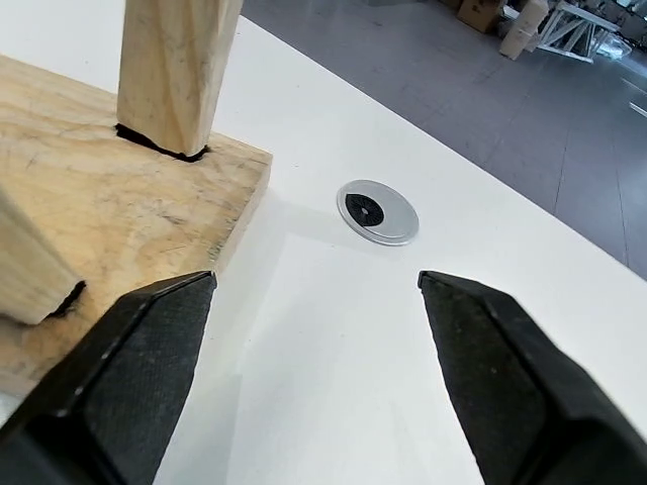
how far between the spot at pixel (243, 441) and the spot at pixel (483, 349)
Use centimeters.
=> About 9.2 centimeters, straight-line.
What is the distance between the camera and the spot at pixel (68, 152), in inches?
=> The camera is 5.4 inches from the spot at pixel (68, 152).
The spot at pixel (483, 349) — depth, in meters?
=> 0.066 meters, roughly.
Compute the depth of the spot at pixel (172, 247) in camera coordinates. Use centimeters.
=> Somewhere near 12.4 centimeters.
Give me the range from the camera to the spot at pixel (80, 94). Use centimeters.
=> 16.0 centimeters, roughly.
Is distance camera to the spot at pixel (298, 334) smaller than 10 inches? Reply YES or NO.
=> YES.
